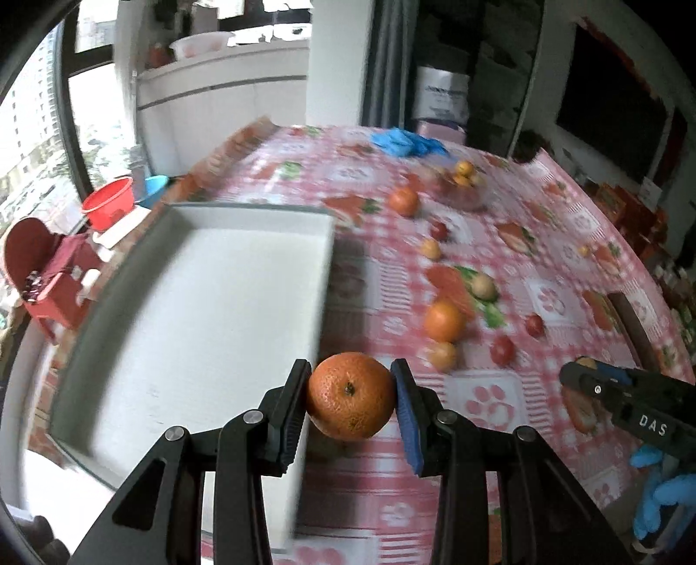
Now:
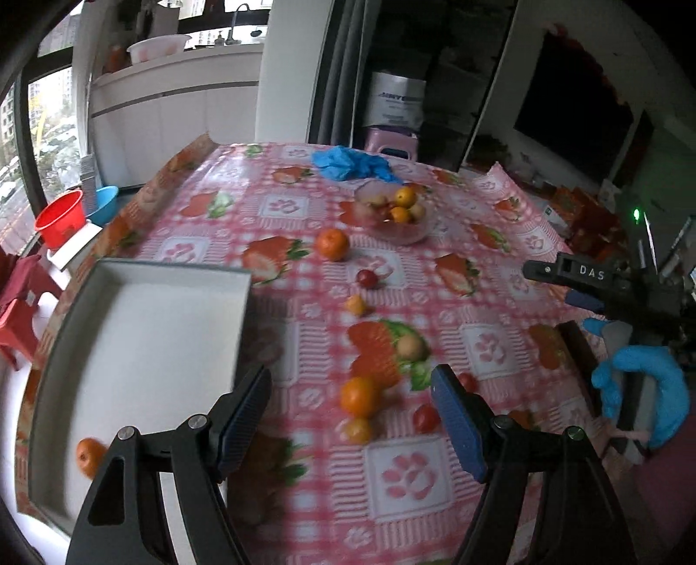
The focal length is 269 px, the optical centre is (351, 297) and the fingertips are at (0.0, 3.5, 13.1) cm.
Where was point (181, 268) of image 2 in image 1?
[262, 210]
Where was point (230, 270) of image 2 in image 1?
[312, 212]
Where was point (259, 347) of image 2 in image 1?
[341, 279]
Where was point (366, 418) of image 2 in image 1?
[451, 344]
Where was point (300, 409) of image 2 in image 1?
[384, 334]
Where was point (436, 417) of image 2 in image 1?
[511, 353]
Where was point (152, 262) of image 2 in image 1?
[230, 204]
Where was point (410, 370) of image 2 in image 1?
[484, 309]
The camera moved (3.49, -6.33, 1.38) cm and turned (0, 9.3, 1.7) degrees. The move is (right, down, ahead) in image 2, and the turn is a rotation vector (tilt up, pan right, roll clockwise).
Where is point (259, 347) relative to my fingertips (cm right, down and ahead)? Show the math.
In image 1: (341, 279)
Lens distortion: small
Without the rotation = (341, 279) rotated by (0, -9.3, -1.7) degrees = (296, 280)
Disparity in y = 280 − 347 = -67 px
Pixels from centre = 280 − 297 = -17 px
Depth = (focal length × move down − pixels from centre × move ahead) ÷ disparity = (269 × (-6.33) − (-17) × 1.38) ÷ (-67) = (-1702.77 − (-23.46)) ÷ (-67) = -1679.31 ÷ (-67) = 25.1 cm
Right of the camera ≈ -9.1 cm
Down from the camera ≈ 4.9 cm
Offset = (right, down, depth) − fingertips = (-9.1, 4.9, 25.1) − (0.0, 3.5, 13.1) = (-9.1, 1.4, 12.0) cm
Is that point where the fingertips would close? no
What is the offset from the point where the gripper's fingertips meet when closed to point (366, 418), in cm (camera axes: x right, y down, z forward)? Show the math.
In image 1: (451, 344)
Lens distortion: too large to triangulate
Estimated depth ≈ 20.2 cm
Right of the camera ≈ 1.2 cm
Down from the camera ≈ 9.8 cm
Offset = (right, down, depth) − fingertips = (1.2, 9.8, 20.2) − (0.0, 3.5, 13.1) = (1.2, 6.3, 7.1) cm
Is that point where the fingertips would close? no
